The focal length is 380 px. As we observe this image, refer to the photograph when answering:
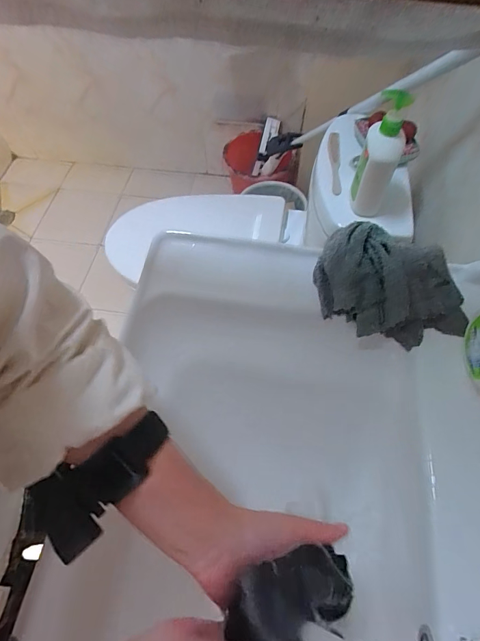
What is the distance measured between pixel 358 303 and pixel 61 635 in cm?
40.0

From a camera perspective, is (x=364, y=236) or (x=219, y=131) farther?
(x=219, y=131)

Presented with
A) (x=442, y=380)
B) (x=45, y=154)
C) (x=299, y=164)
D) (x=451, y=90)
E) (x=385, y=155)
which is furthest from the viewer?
(x=45, y=154)

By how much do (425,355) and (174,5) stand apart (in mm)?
401

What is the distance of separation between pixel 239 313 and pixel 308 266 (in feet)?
0.340

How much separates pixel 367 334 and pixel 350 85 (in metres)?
0.964

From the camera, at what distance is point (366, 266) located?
43.8cm

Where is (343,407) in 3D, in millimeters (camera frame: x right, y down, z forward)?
(125, 105, 463)

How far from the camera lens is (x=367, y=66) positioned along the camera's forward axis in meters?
0.994

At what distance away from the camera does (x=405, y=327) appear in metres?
0.437

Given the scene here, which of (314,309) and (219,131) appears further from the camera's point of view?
(219,131)

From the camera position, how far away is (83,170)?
1.836 meters

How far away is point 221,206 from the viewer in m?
1.069

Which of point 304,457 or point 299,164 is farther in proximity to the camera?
point 299,164

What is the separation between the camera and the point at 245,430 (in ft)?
1.601

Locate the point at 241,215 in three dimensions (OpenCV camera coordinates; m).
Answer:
(0.003, -0.292, 1.071)

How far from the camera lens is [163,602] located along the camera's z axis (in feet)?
1.026

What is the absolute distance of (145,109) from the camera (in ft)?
4.965

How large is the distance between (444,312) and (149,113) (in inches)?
58.49

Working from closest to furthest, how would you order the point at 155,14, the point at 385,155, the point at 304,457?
the point at 155,14 < the point at 304,457 < the point at 385,155

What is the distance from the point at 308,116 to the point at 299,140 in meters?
0.334

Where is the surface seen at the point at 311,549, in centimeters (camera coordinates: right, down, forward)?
(5.7, 18.3, 30.8)

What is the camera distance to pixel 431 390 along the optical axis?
1.398 feet
